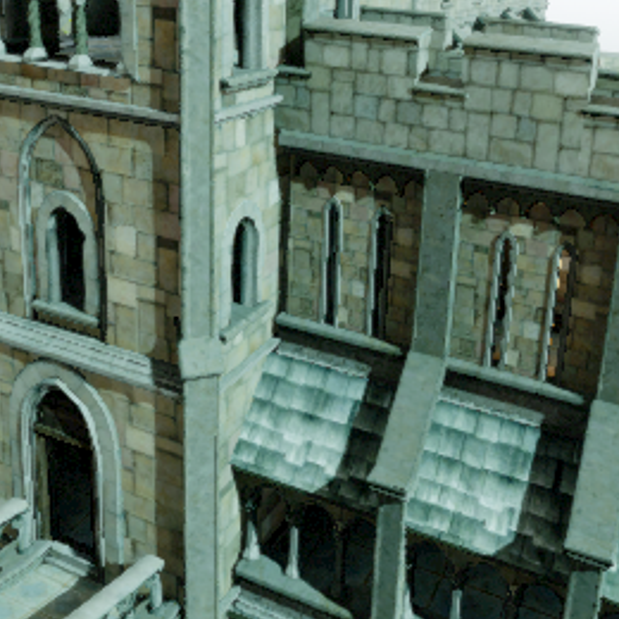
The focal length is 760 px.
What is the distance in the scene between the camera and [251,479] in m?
15.5

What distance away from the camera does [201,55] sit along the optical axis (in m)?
10.9

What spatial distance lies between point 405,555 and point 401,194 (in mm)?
6318

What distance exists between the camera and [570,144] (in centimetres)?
1106

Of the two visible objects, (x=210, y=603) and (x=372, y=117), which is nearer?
(x=372, y=117)

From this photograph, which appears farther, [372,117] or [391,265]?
[391,265]

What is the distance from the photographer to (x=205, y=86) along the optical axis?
438 inches

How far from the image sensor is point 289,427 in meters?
14.9

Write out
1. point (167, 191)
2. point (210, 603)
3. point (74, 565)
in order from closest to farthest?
point (167, 191), point (210, 603), point (74, 565)

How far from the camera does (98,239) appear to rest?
43.6ft

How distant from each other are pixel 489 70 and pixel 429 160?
1.82 m

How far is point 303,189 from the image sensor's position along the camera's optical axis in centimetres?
1390

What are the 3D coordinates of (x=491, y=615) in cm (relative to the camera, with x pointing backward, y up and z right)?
(-1639, -583, 368)

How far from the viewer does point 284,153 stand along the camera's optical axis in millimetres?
13756

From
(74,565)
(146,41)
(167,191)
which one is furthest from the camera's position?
(74,565)

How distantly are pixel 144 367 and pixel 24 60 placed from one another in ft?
18.0

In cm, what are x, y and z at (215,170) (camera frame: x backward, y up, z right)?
(-1219, 227, -149)

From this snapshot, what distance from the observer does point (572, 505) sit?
12.9m

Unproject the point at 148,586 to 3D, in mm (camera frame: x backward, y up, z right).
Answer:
(-14717, -4525, -2655)

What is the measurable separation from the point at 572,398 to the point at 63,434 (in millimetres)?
9123

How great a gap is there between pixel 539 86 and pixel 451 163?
1917 millimetres

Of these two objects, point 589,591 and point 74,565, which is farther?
point 74,565

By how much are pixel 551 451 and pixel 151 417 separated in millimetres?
6743
